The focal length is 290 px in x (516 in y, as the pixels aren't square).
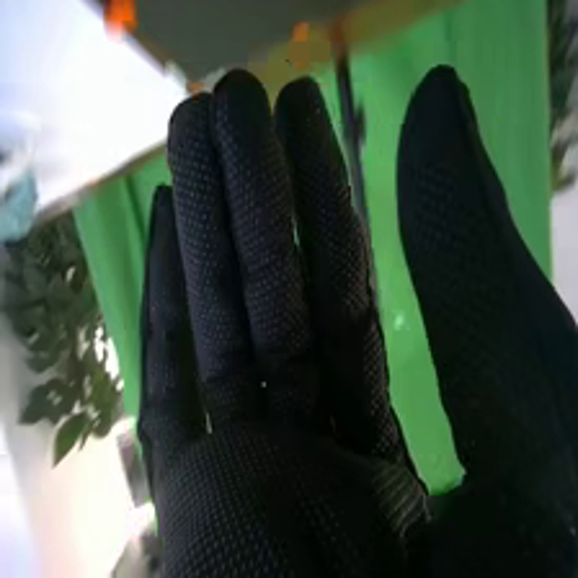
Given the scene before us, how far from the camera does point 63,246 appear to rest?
2634mm

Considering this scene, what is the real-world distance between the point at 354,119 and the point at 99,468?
3.671 m

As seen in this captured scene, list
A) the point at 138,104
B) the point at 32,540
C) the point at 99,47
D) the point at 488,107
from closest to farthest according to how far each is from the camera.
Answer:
the point at 99,47 < the point at 138,104 < the point at 488,107 < the point at 32,540

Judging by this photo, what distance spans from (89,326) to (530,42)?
11.230 feet

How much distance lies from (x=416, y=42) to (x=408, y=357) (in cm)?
77.1

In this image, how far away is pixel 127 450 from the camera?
3.829 metres

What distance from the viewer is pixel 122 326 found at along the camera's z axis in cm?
135.3

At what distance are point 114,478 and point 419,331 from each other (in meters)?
3.474

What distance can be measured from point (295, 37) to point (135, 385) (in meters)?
1.362

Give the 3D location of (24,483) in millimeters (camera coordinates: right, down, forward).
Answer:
(-2232, 923, 2418)

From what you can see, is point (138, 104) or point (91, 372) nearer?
point (138, 104)

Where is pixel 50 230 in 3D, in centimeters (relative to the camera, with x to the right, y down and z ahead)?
(-217.0, -28.4, 259.4)

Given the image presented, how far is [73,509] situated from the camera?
108.91 inches

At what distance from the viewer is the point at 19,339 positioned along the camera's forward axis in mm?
2543

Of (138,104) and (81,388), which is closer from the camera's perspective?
(138,104)

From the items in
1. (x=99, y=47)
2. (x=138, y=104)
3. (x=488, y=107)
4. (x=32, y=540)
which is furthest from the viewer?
(x=32, y=540)

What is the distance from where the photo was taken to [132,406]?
138.0 cm

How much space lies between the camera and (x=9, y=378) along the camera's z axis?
2.431 metres

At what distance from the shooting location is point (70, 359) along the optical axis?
271.9 cm

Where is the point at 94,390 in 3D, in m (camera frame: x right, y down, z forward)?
(-1.908, 0.563, 2.790)

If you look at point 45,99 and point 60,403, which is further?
point 60,403

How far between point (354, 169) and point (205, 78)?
0.808 ft

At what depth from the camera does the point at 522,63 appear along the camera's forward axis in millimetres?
1181
